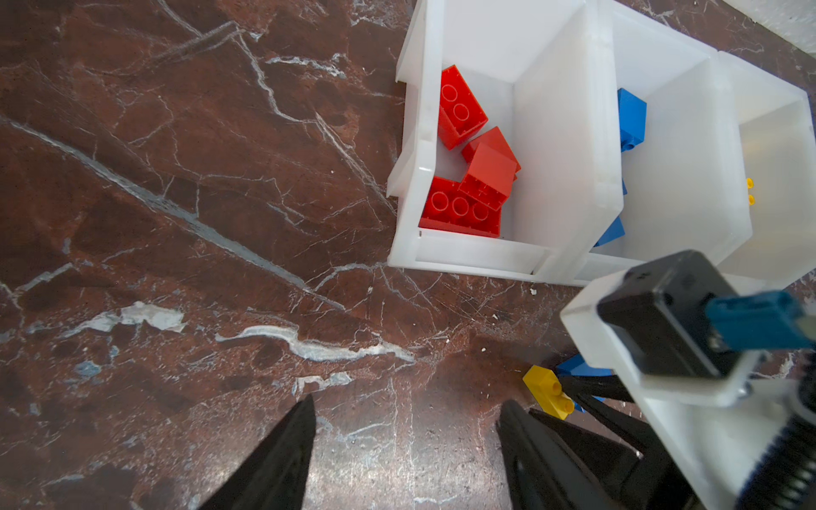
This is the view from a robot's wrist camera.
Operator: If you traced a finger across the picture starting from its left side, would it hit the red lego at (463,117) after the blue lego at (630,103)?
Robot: no
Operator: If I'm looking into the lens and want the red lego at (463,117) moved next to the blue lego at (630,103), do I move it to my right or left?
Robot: left
